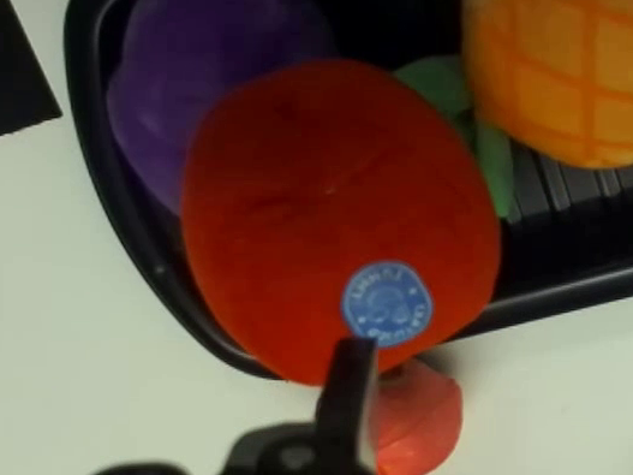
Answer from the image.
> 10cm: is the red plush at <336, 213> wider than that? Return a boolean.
False
